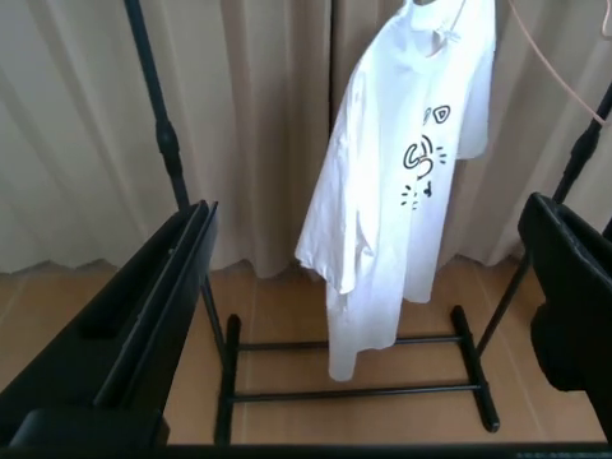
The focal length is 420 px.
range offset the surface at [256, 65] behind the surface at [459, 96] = 28 cm
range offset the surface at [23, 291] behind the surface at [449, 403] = 35 cm
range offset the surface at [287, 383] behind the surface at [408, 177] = 59 cm
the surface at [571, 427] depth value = 113 cm
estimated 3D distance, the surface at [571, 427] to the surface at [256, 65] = 129 cm
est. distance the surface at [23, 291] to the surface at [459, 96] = 158 cm
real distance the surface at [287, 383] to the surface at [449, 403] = 48 cm
